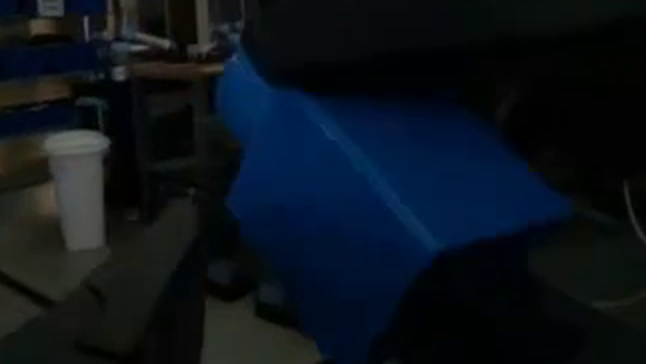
Find which of pixel [9, 259] and pixel [341, 215] lies farther from the camera.
=> Of pixel [9, 259] and pixel [341, 215], the one farther from the camera is pixel [9, 259].
How far is pixel [295, 97] from me, looking through this camera? Roughly is fine.
=> Along the camera's viewing axis, pixel [295, 97] is 0.1 metres out.
How far would I have to move to get from pixel [9, 259] to pixel [611, 283] in a straight line? Roughly is fine.
=> Measured point to point, pixel [9, 259] and pixel [611, 283] are 3.0 metres apart.
Give me the depth of pixel [573, 267]. Roughly is fine.
=> The camera sees pixel [573, 267] at a depth of 3.2 metres.
Pixel [573, 267] to pixel [293, 53], how far? Roughly is fine.
=> distance from pixel [573, 267] to pixel [293, 53] is roughly 3.3 metres
In terms of distance from the camera, by what margin does pixel [145, 29] exceed pixel [611, 283]? Roughly is fine.
=> Pixel [145, 29] is more remote from the camera than pixel [611, 283] by 1.8 metres.
